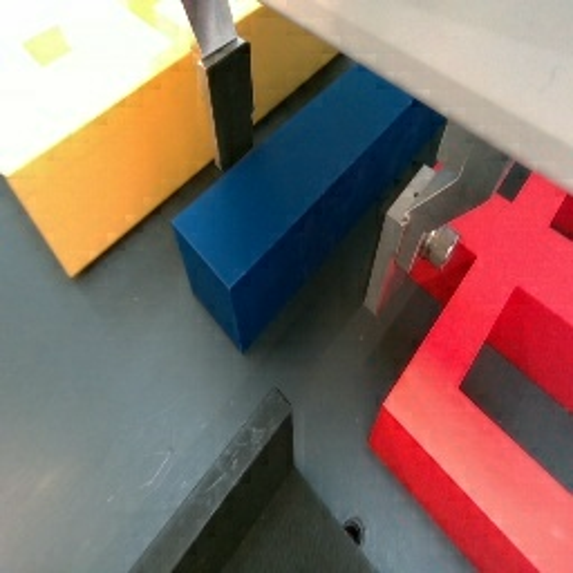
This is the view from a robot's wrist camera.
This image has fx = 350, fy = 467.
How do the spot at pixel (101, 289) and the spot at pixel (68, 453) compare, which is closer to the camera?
spot at pixel (68, 453)

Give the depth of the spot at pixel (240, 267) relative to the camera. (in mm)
127

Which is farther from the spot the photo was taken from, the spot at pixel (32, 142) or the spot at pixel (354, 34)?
spot at pixel (32, 142)

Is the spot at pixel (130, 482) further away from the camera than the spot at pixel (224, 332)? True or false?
False.

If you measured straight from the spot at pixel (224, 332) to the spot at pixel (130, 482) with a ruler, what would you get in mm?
57

